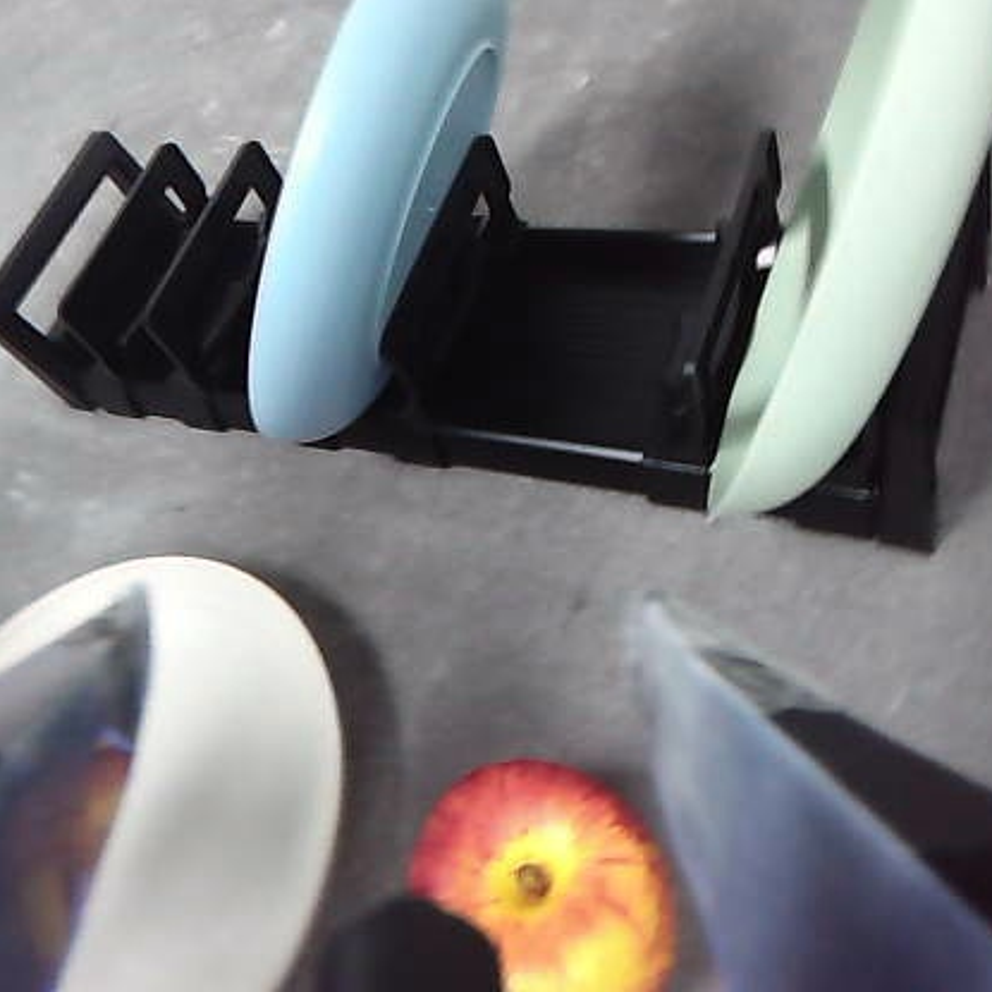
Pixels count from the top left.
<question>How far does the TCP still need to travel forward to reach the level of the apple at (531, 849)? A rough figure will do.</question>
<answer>About 0.11 m along the axis.</answer>
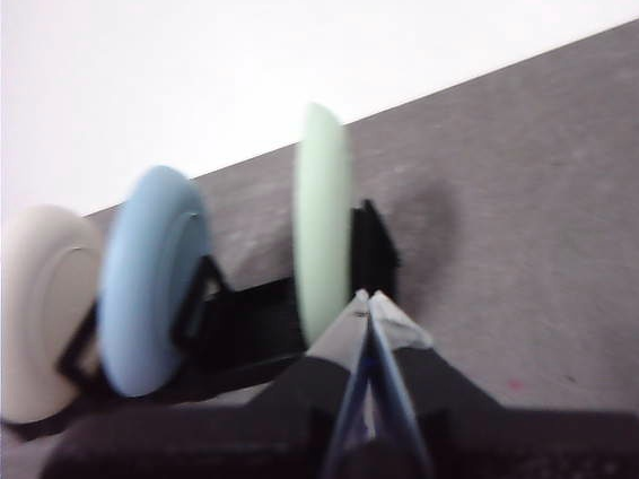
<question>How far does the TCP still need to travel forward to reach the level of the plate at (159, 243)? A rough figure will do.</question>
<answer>About 0.24 m along the axis.</answer>
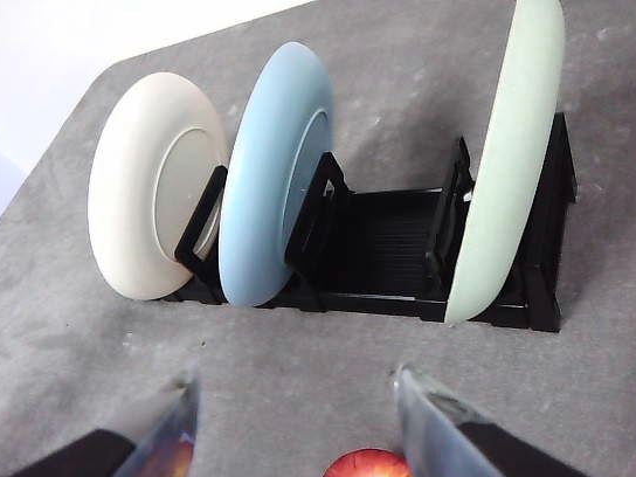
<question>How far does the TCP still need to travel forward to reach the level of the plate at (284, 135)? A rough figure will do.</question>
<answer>About 0.22 m along the axis.</answer>
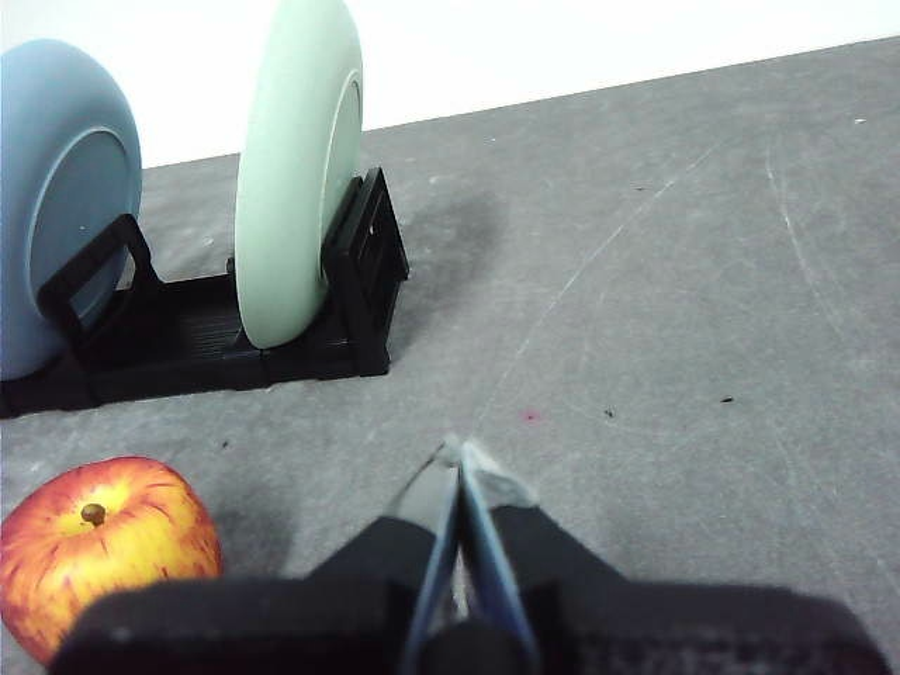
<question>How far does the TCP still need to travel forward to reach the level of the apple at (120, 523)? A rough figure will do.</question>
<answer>About 0.06 m along the axis.</answer>
